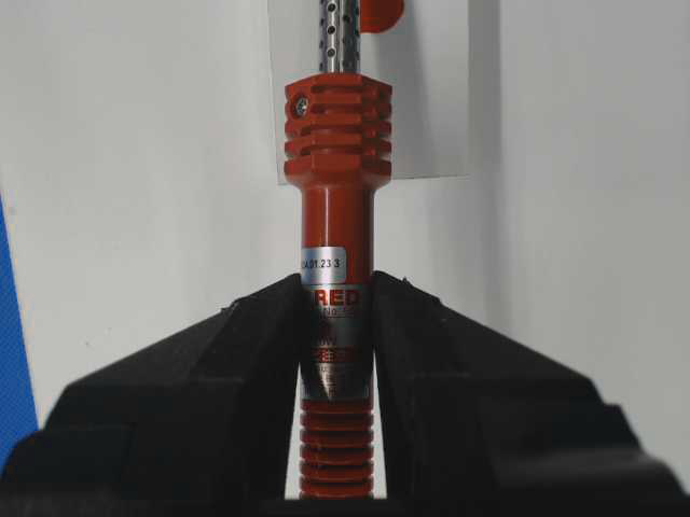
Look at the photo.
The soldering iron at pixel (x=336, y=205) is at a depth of 154 mm.
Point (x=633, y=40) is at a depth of 220 mm.
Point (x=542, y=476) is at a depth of 69 mm.
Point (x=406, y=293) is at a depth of 135 mm.
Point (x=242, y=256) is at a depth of 222 mm.
